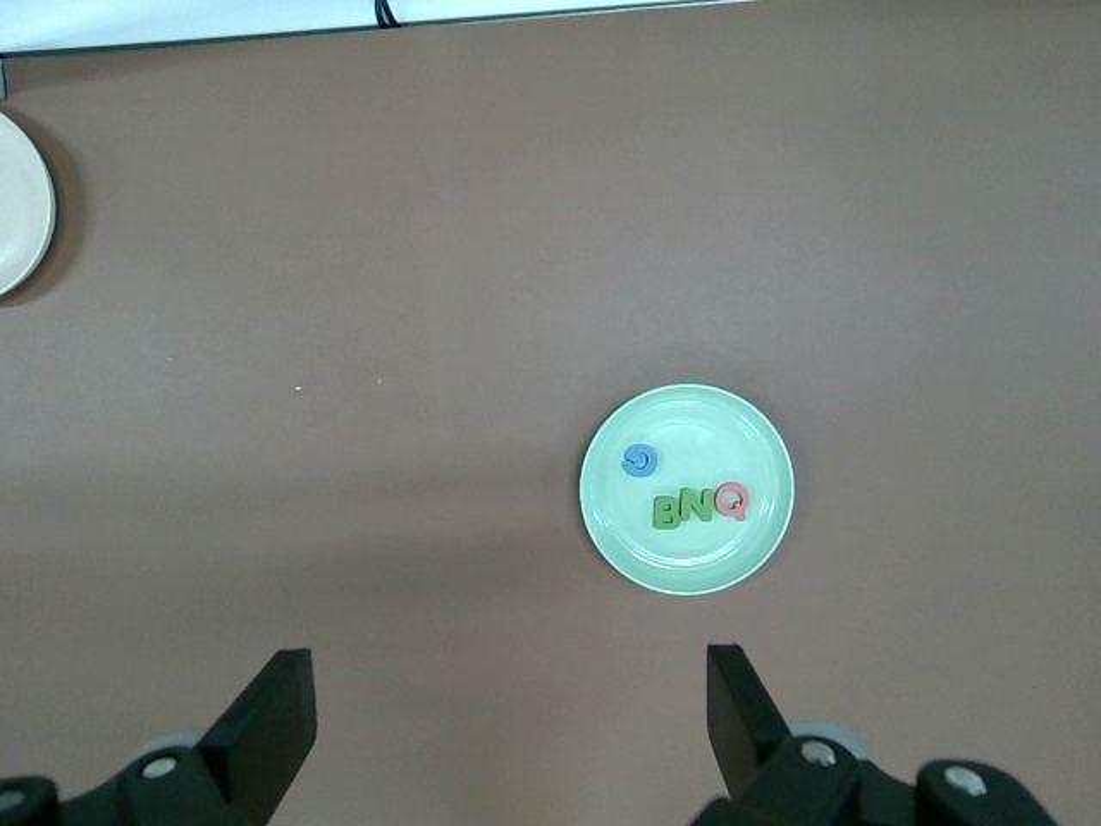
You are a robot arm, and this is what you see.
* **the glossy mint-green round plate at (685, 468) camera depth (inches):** 25.0
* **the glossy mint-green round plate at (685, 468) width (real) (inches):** 7.7
